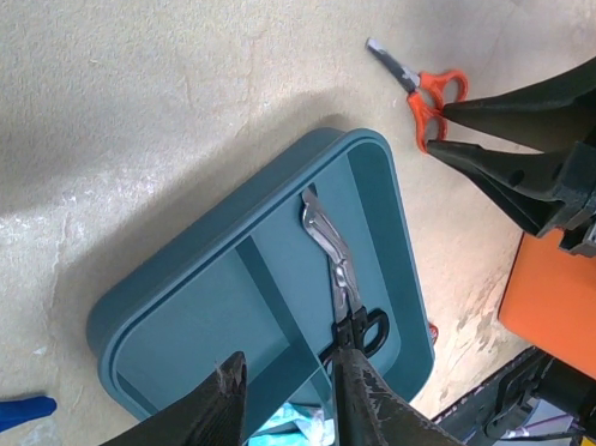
| sideways offset of the orange scissors from fingertips | 2.4in right. |
| the dark teal tray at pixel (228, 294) lateral side relative to the gripper | Left. |
| gripper approach offset of the dark teal tray | 2.9in. |
| the orange scissors camera depth | 10.8in. |
